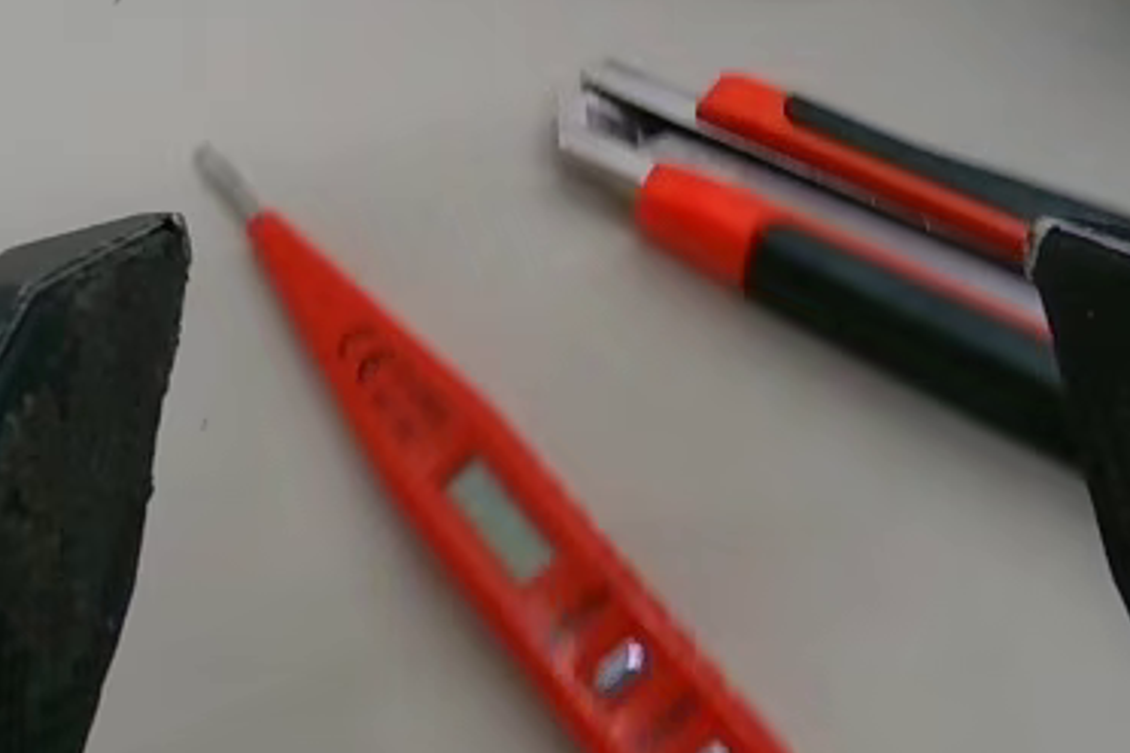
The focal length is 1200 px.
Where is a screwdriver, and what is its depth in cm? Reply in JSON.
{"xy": [681, 745], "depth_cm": 14.8}
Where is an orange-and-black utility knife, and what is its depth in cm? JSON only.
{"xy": [864, 235], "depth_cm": 17.7}
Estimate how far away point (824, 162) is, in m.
0.182
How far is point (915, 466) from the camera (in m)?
0.172
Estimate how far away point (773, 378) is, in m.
0.183
